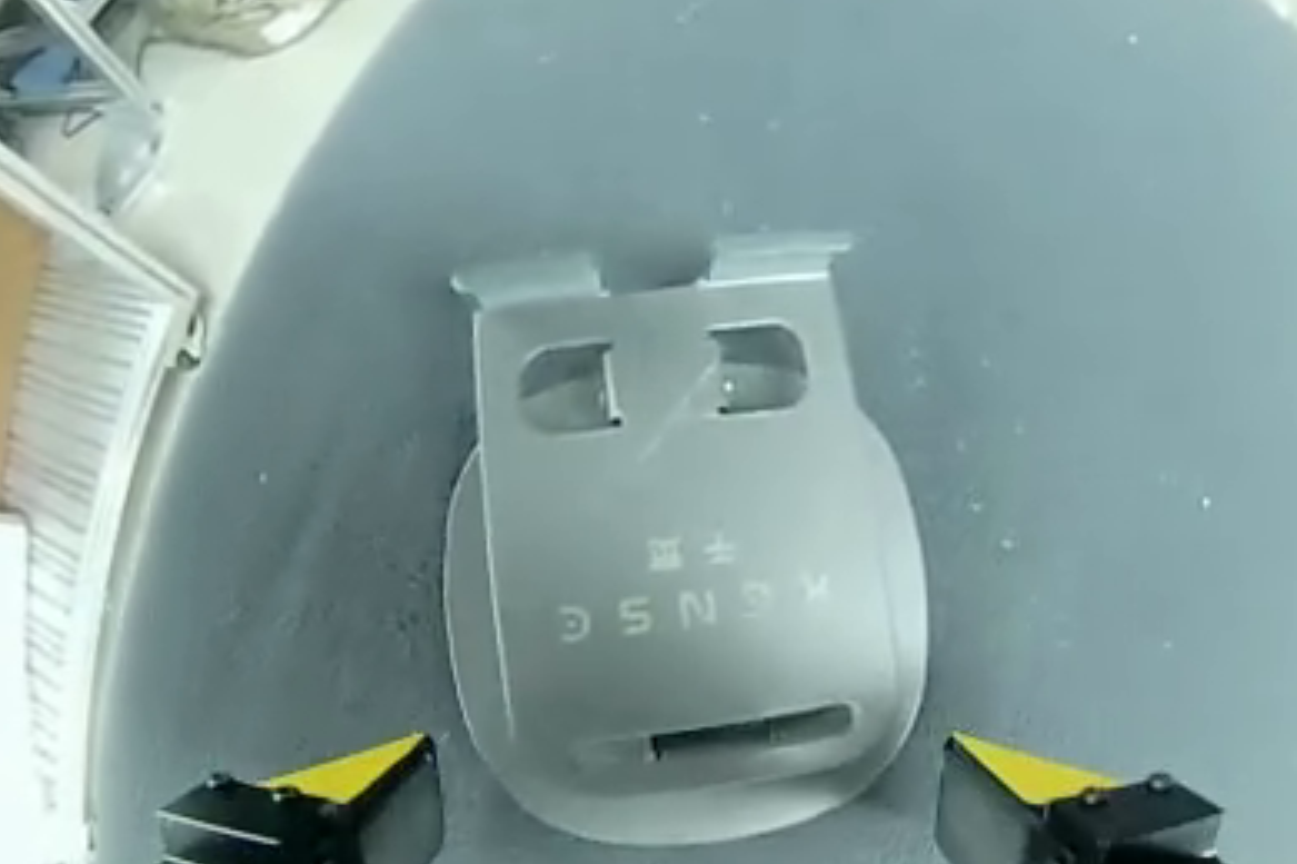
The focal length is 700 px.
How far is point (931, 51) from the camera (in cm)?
14.3
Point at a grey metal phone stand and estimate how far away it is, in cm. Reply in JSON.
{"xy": [675, 565], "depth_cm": 10.3}
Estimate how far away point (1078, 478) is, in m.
0.13
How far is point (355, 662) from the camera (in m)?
0.12
